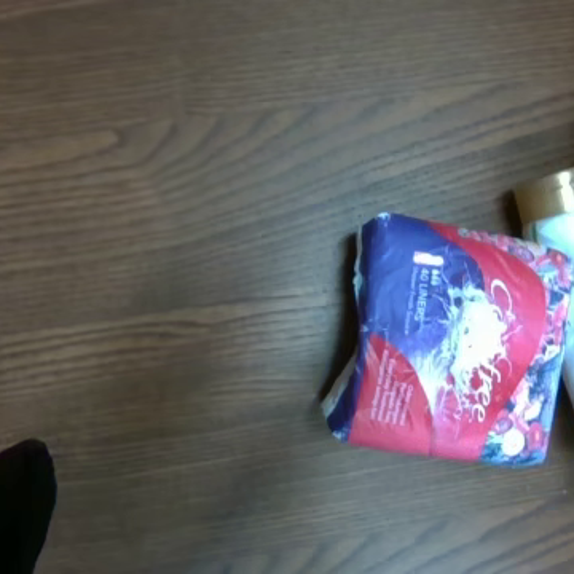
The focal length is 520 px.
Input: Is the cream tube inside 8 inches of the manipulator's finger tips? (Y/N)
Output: N.
